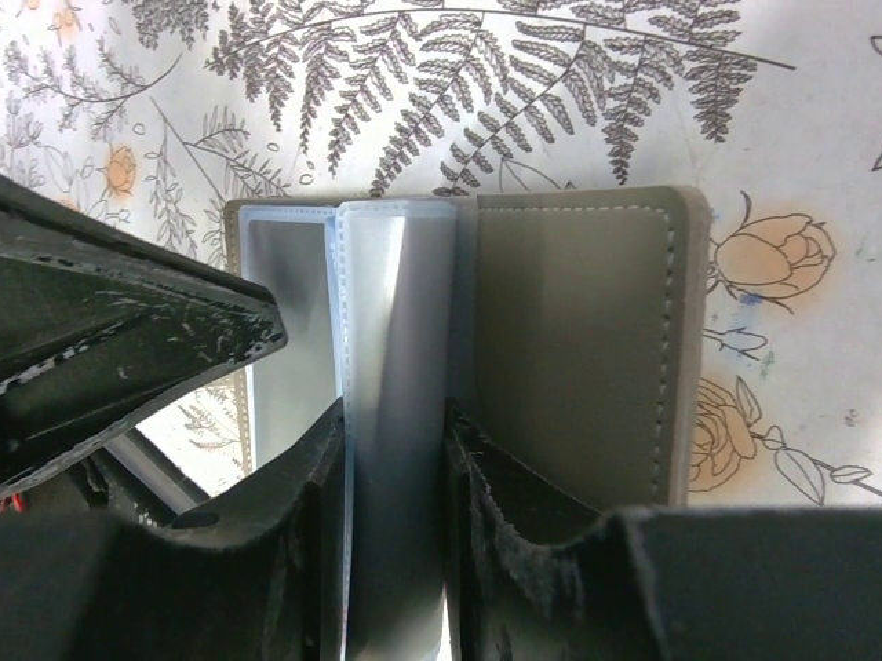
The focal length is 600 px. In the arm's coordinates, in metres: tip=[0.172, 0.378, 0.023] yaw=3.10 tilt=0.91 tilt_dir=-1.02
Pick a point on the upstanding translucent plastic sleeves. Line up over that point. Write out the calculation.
Upstanding translucent plastic sleeves: pixel (394, 295)
Where the gripper would land: (433, 396)
Error right in the image ~ 0.023 m (as if seen from straight overhead; perspective puts the point's pixel left of the landing spot)
Error up in the image ~ 0.032 m
Image right, in the arm's axes = (cos(yaw), sin(yaw)) = (cos(3.10), sin(3.10)) = (-0.999, 0.042)
Image up, in the arm's axes = (-sin(yaw), cos(yaw)) = (-0.042, -0.999)
Move = error right * image right + error up * image up = 0.023 * (-0.999, 0.042) + 0.032 * (-0.042, -0.999) = (-0.024, -0.031) m
Goal = tip + move = (0.172, 0.378) + (-0.024, -0.031) = (0.148, 0.347) m
Distance to move = sqrt((-0.024)**2 + (-0.031)**2) = 0.039 m
Lined up before the move (within 0.02 m)? 0.039 >= 0.02, so no
